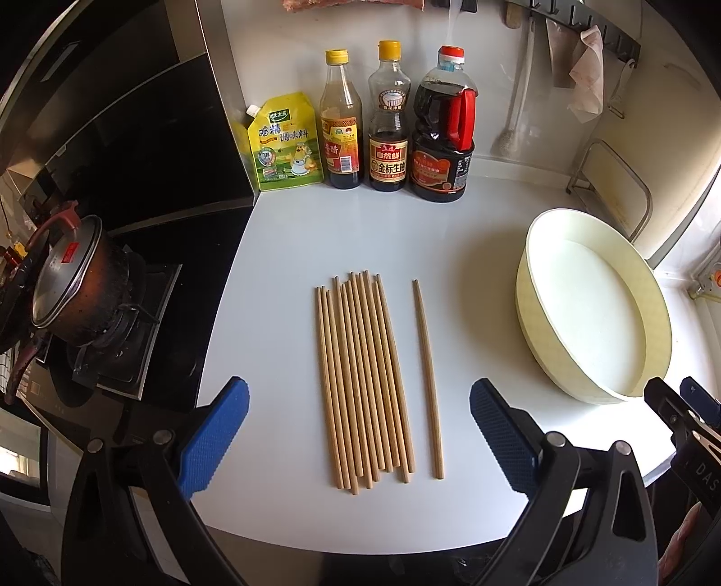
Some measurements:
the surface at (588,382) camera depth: 19 cm
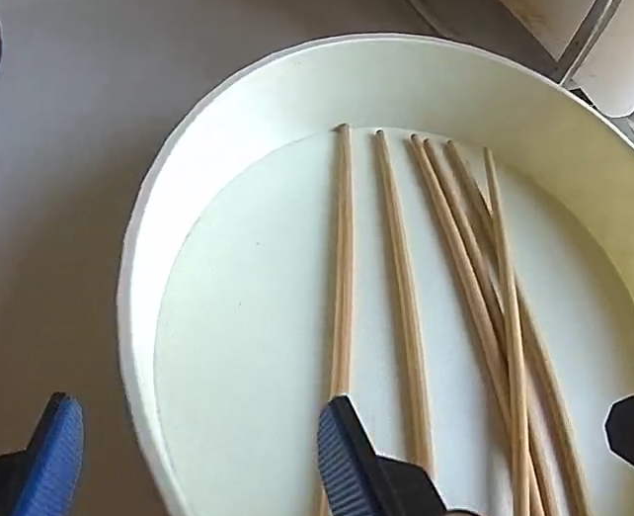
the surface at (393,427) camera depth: 24 cm
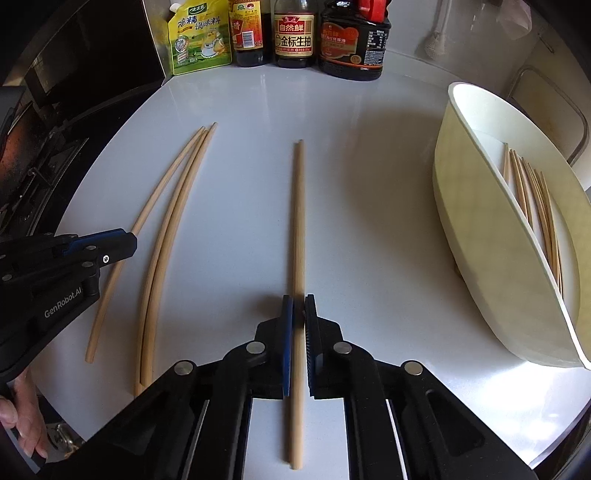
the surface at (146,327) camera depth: 12 cm
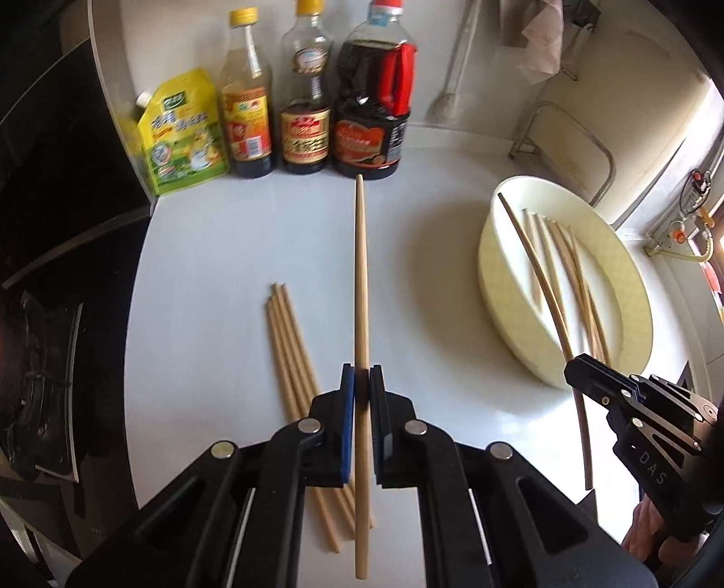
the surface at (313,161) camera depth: 34 cm
